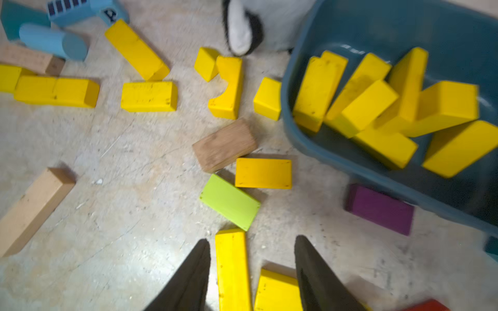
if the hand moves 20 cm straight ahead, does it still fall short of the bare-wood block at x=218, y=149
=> no
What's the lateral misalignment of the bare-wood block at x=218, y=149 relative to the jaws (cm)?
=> 3.3 left
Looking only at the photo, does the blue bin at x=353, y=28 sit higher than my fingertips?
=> yes
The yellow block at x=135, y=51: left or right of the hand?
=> left
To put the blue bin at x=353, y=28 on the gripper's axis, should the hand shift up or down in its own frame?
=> up
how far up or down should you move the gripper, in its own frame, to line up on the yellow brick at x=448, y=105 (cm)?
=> 5.7 up
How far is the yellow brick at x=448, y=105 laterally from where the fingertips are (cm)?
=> 16.2 right
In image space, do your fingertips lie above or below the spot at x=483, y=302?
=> above
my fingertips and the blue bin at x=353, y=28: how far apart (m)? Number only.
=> 0.237
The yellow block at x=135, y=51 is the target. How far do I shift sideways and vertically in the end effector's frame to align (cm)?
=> 14.5 left, then 9.7 up
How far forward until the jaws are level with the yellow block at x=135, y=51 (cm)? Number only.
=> 18.2
